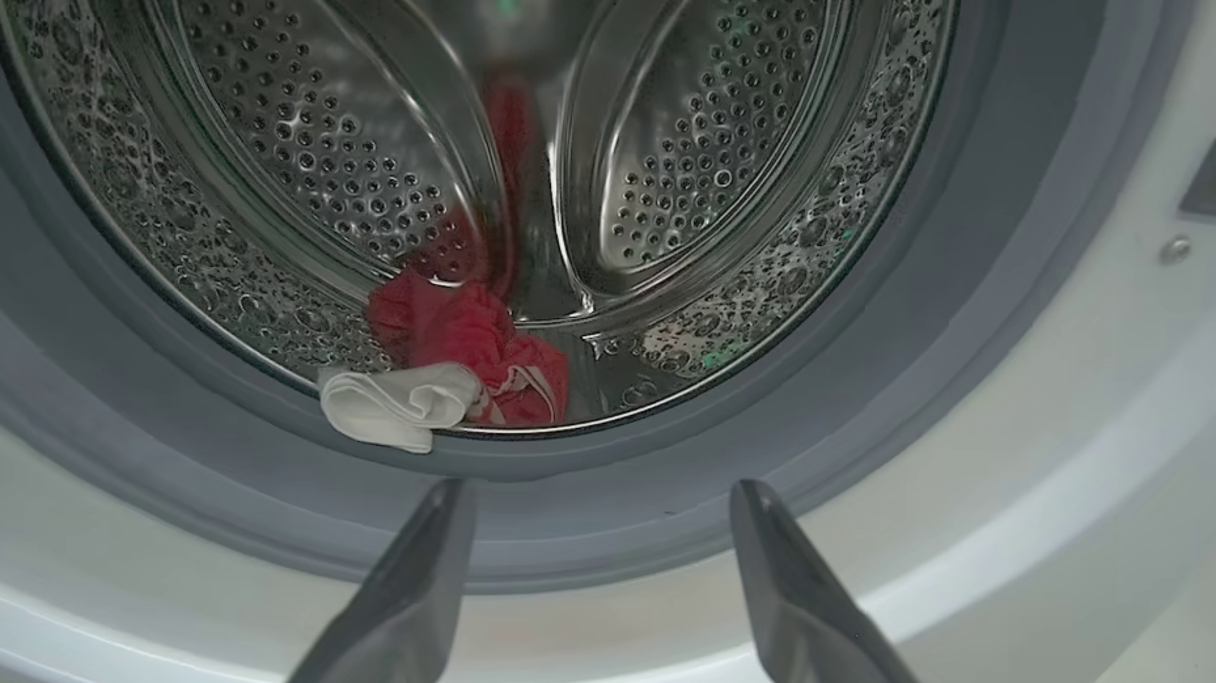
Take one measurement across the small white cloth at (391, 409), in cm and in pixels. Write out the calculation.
Physical span ≈ 5.3 cm
Endpoints: (323, 413), (471, 406)
Span in the image = √((471 − 323)² + (413 − 406)²) = 148 px
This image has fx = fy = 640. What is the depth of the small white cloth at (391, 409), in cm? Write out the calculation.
Depth = focal length × physical span / span in the image = 640 × 5.3 / 148 = 22.9 cm
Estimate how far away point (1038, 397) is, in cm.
18.9
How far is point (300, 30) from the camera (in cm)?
40.1
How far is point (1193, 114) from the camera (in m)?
0.140
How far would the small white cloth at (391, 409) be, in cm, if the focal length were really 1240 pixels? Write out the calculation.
Depth = focal length × physical span / span in the image = 1240 × 5.3 / 148 = 44.4 cm
